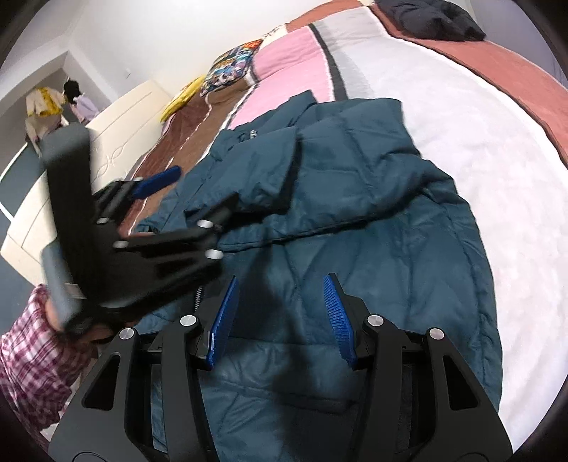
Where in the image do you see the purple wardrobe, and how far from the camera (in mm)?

purple wardrobe not found

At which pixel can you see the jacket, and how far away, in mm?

(355, 220), 181 mm

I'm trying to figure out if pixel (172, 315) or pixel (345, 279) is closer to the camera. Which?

pixel (345, 279)

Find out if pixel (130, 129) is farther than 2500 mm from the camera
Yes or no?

no

